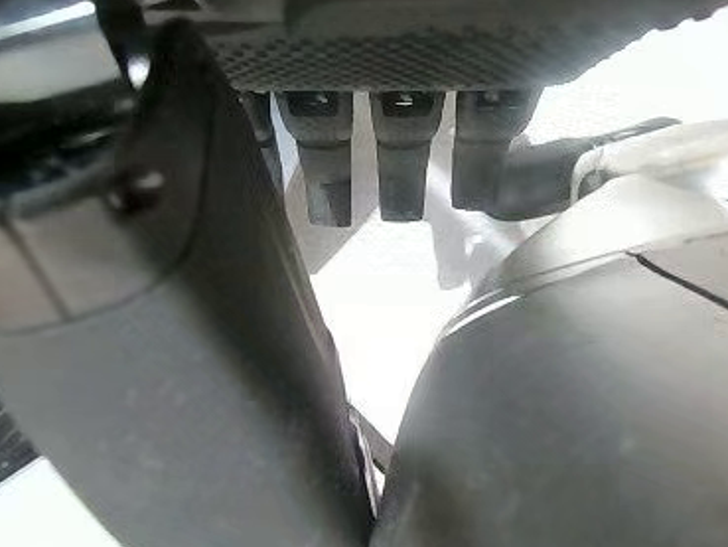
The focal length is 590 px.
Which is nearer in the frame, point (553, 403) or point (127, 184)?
point (127, 184)

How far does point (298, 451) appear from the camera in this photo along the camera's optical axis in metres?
0.07

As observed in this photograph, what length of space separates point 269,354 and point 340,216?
0.12 metres

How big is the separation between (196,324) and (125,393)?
11mm

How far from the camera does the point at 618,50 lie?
0.07m

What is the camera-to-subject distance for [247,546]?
0.07 m

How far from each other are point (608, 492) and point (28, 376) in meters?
0.06

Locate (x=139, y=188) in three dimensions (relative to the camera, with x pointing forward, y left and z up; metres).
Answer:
(0.047, 0.017, 0.006)

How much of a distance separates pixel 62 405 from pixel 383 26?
49 mm

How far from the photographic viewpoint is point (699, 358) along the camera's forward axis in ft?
0.22

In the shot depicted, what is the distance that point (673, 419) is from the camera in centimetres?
5.9

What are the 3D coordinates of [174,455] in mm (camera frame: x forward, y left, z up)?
(61, 20, -19)

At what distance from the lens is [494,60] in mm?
73

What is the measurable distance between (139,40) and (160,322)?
0.02 metres

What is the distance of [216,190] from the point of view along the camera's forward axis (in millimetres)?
53

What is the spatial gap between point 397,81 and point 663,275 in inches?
1.86

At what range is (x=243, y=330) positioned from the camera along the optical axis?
0.185 ft

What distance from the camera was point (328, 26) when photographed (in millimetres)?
62

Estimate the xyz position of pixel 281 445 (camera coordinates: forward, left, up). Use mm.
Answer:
(64, 9, -19)
